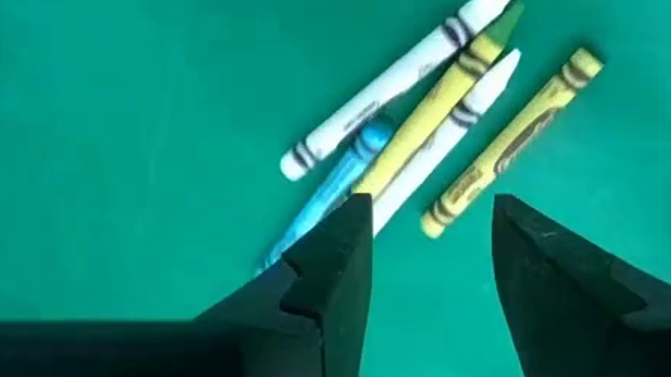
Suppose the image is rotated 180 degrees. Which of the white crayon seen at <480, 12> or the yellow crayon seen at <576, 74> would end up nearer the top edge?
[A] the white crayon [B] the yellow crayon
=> B
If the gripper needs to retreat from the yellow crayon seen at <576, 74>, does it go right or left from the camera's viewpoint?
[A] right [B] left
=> B
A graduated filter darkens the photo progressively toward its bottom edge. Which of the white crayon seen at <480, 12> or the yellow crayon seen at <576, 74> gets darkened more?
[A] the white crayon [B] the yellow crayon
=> B
